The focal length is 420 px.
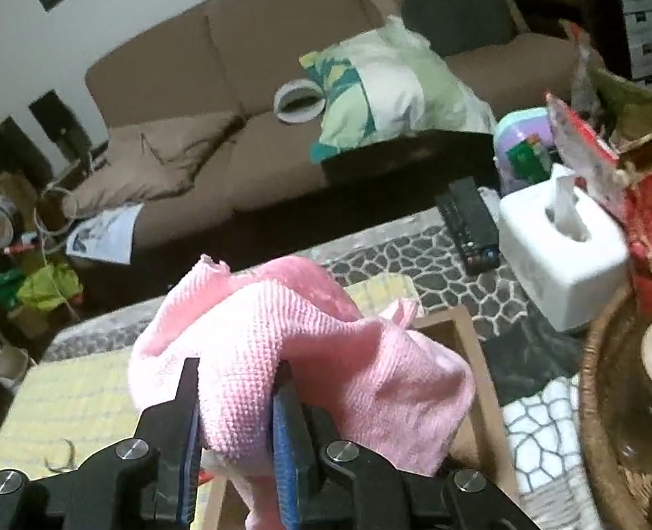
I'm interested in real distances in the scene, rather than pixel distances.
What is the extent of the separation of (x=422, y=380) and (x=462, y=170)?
1033 mm

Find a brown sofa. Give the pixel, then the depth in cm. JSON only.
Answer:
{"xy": [313, 30], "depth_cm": 138.7}

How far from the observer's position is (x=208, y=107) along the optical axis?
4.883 feet

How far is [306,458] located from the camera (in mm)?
75

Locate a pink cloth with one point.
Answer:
(278,344)

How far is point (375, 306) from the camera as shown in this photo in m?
0.546

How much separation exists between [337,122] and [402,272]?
20.68 inches

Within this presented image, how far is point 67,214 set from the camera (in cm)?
121.1

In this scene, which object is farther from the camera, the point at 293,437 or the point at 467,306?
the point at 467,306

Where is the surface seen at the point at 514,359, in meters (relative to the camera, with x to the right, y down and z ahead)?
(0.208, 0.099, 0.415)

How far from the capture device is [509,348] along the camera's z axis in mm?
428

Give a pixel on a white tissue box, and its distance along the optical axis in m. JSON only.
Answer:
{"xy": [561, 255], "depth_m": 0.380}

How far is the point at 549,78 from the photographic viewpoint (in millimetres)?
987

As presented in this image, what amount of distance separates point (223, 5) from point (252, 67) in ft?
0.954

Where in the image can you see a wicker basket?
[606,487]

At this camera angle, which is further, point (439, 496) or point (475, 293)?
point (475, 293)

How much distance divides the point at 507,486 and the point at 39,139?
87.21 inches

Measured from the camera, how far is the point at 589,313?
0.374 m

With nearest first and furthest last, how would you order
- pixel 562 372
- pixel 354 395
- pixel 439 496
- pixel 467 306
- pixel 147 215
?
pixel 439 496 → pixel 354 395 → pixel 562 372 → pixel 467 306 → pixel 147 215

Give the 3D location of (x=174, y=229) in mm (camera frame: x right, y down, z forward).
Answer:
(-431, -101, 1141)

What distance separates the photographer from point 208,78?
1.448 metres
